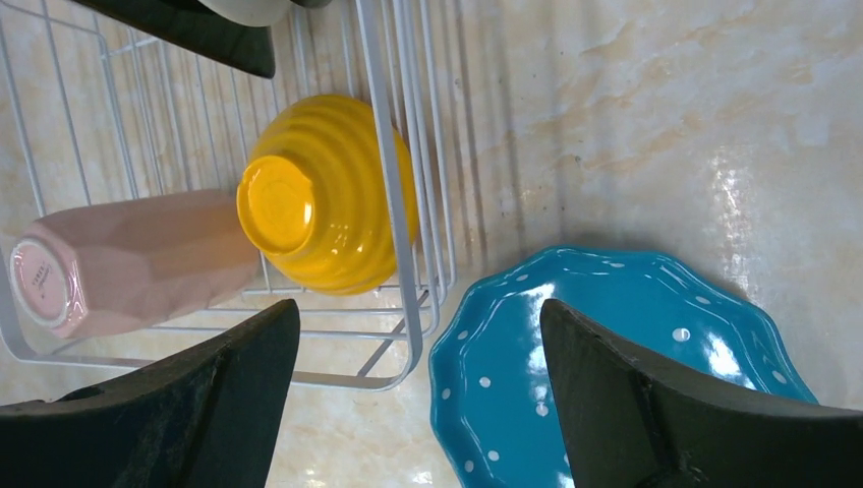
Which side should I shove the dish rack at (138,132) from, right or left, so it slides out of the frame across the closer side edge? Right.
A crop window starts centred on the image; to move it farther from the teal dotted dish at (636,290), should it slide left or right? Left.
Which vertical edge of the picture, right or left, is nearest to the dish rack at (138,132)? Left.
